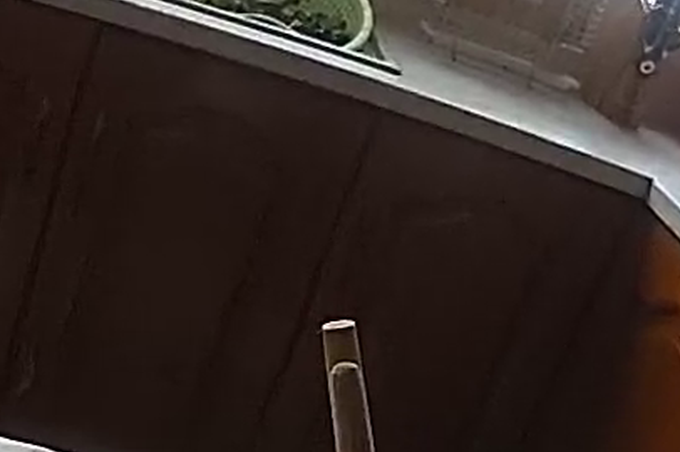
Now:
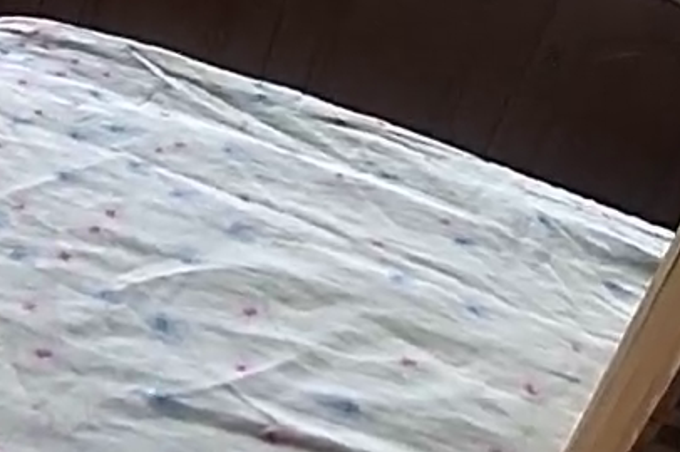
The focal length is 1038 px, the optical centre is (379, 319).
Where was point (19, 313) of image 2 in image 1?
out of view
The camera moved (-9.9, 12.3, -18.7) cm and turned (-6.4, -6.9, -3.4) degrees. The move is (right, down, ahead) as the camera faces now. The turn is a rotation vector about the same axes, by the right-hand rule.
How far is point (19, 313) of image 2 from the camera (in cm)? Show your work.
Match in image 1: out of view, so can't triangulate
Depth by eye ≈ 38.1 cm
